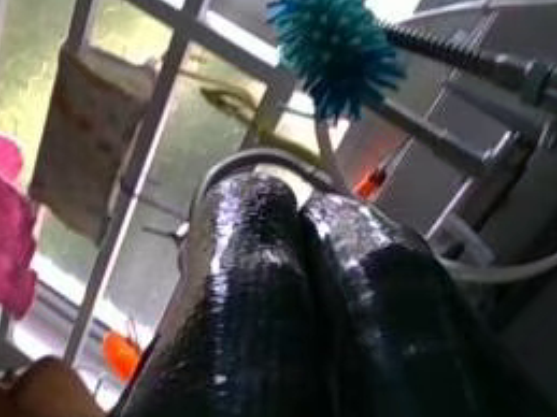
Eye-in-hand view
Q1. I'd like the distance from the camera to the spot at pixel (48, 91).
A1. Around 937mm.

Q2. Work out how far the spot at pixel (1, 224) is from the camera's viewpoint.
A2. It's roughly 1024mm from the lens.

Q3. Estimate the distance between the camera and the spot at pixel (61, 207).
A3. Depth: 965mm.

Q4. between the spot at pixel (368, 377) and the spot at pixel (377, 76) which is further from camera
A4. The spot at pixel (377, 76) is the more distant one.

Q5. how far the spot at pixel (368, 377) from the spot at pixel (61, 207)
A5. Roughly 937mm in a straight line.

Q6. Relative to the camera, is the spot at pixel (325, 99) farther off than the spot at pixel (467, 239)?
A6. No.

